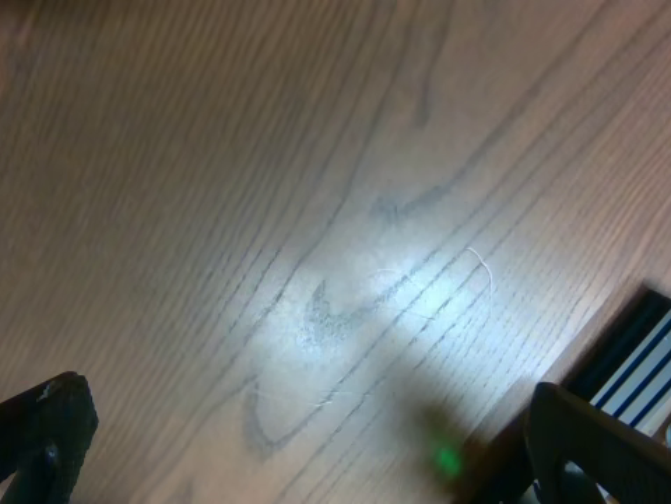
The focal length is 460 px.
Hey, which is nearer the camera, the spot at (x=571, y=410) or the spot at (x=245, y=140)?
[A] the spot at (x=245, y=140)
[B] the spot at (x=571, y=410)
B
In three-dimensional space, how far apart are the spot at (x=183, y=178) and the spot at (x=526, y=67)?
[A] 186 millimeters
[B] 114 millimeters
A
Range to the spot at (x=526, y=67)?
[A] 141 millimeters
[B] 243 millimeters
B
